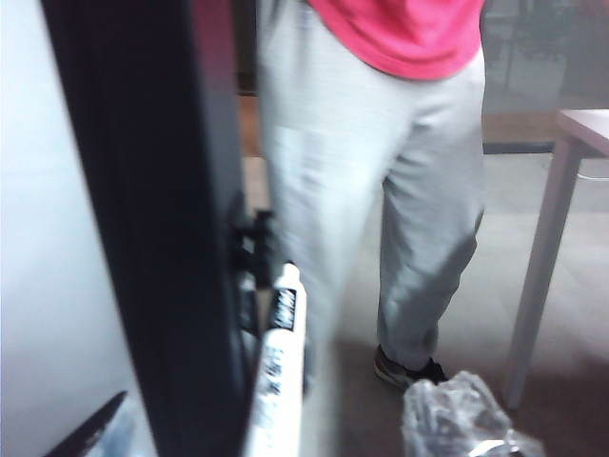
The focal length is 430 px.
The estimated distance from the surface at x=351, y=364 to the surface at x=117, y=228 is 4.0 feet.
The distance from the surface at x=346, y=297 to the surface at x=564, y=17 is 6.9 feet.
The distance from the camera to the surface at x=346, y=297 is 5.0 feet.
The surface at x=204, y=201 has a depth from the camera of 0.3 feet.
The surface at x=117, y=228 has a depth from the camera of 0.3 feet.
